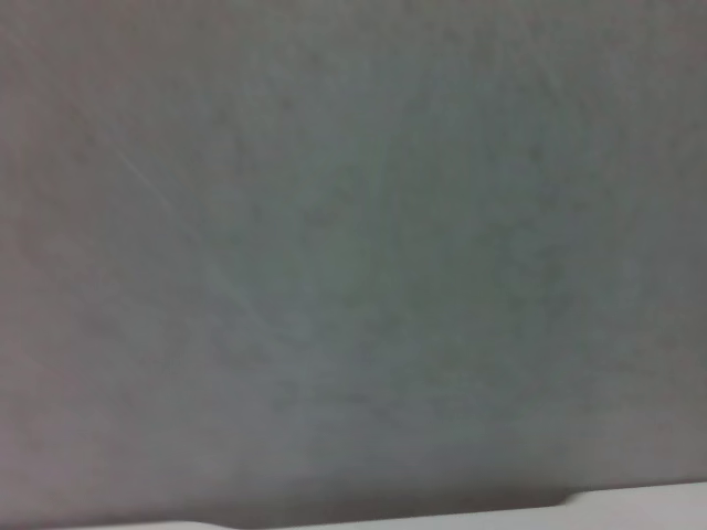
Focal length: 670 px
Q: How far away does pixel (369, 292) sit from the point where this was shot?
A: From where the picture was taken, pixel (369, 292) is about 557 mm away.
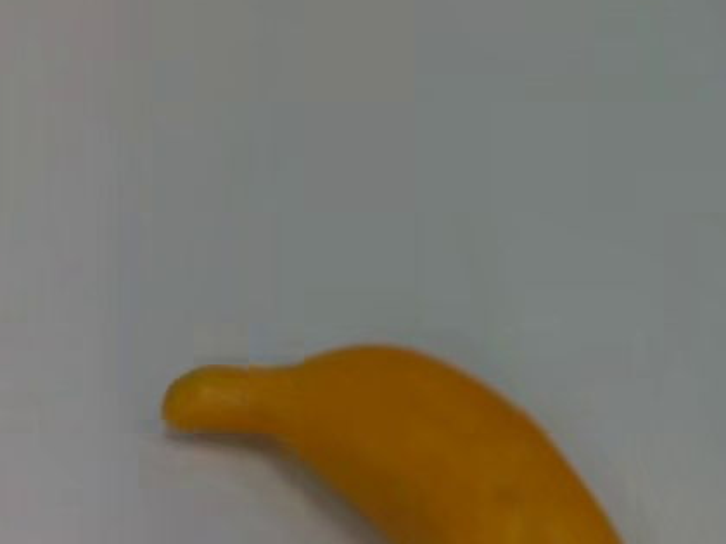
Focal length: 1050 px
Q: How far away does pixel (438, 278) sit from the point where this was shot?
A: From where the picture was taken, pixel (438, 278) is about 283 mm away.
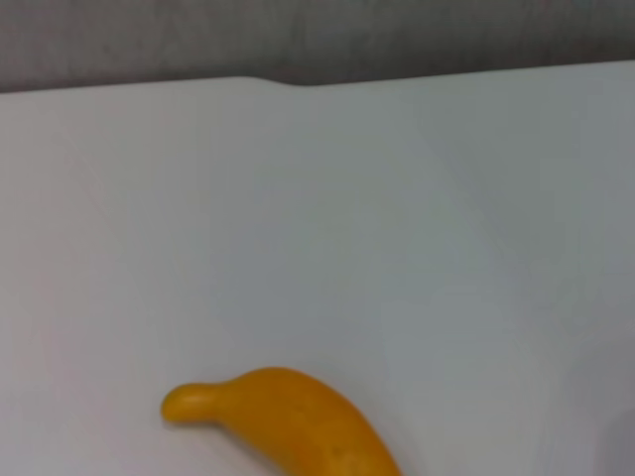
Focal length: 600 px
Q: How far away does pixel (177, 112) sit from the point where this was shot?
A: From where the picture was taken, pixel (177, 112) is about 452 mm away.
